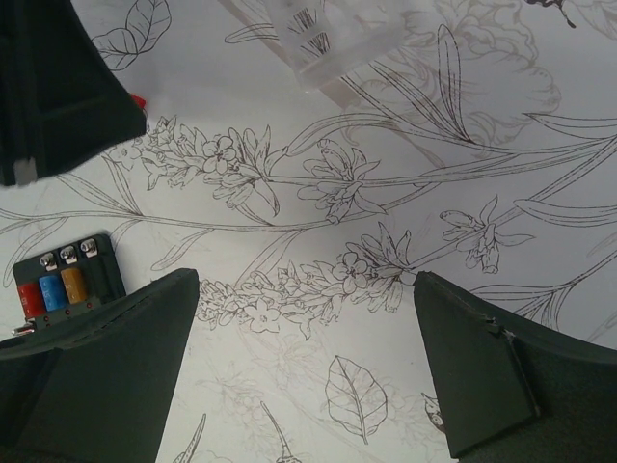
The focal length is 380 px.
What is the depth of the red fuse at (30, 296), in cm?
22.6
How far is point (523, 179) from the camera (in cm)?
19.1
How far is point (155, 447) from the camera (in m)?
0.111
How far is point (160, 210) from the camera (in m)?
0.227
